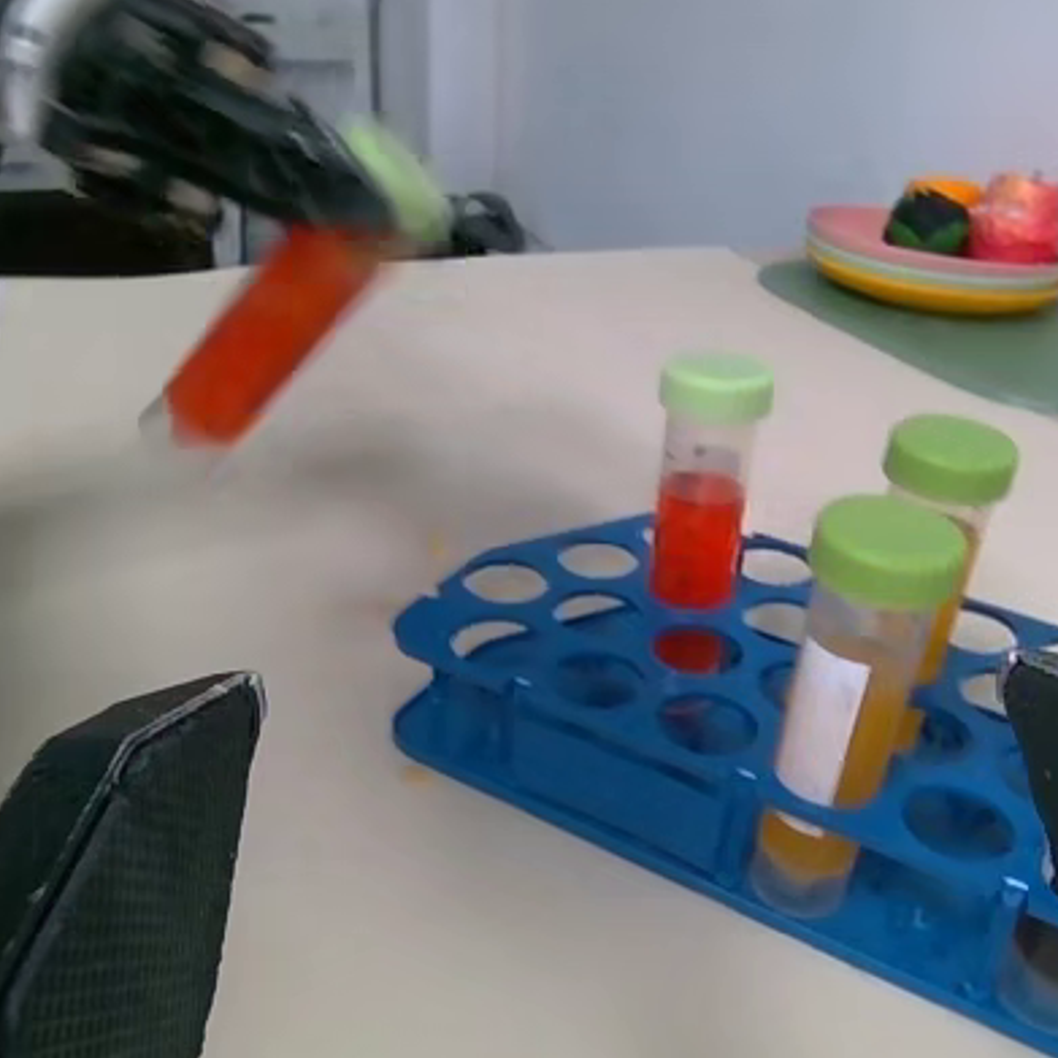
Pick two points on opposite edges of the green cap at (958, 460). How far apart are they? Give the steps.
Actual size ≈ 3.2 cm
Edge pixels: (889, 447), (1014, 472)
Size in pixels = √((1014 - 889)² + (472 - 447)²) = 127 px
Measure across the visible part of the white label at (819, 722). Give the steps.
Actual size ≈ 1.5 cm
Edge pixels: (789, 713), (851, 732)
Size in pixels = √((851 - 789)² + (732 - 713)²) = 65 px
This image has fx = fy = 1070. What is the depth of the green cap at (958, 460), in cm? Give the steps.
Depth = focal length × actual size / size in pixels = 1070 × 3.2 / 127 = 27.0 cm
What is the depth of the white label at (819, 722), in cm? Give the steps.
Depth = focal length × actual size / size in pixels = 1070 × 1.5 / 65 = 24.7 cm
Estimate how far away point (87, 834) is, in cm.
6.7
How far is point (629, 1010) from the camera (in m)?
0.272
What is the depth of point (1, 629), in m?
0.395
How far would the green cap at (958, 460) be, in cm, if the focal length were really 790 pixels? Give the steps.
Depth = focal length × actual size / size in pixels = 790 × 3.2 / 127 = 19.9 cm
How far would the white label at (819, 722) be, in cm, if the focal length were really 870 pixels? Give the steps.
Depth = focal length × actual size / size in pixels = 870 × 1.5 / 65 = 20.1 cm
